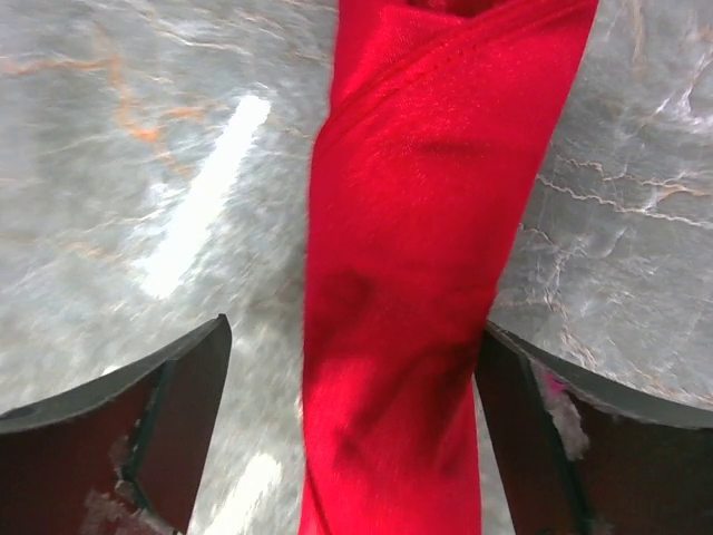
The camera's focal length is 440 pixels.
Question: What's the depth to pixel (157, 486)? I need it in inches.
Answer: Approx. 3.8in.

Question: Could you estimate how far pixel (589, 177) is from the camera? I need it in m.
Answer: Approx. 0.149m.

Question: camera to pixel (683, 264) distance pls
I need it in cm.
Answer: Approx. 15.5cm.

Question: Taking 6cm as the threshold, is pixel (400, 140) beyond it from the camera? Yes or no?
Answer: Yes.

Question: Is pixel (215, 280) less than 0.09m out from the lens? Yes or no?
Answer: No.

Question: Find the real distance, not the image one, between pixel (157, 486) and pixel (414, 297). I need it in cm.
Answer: Approx. 8.1cm.

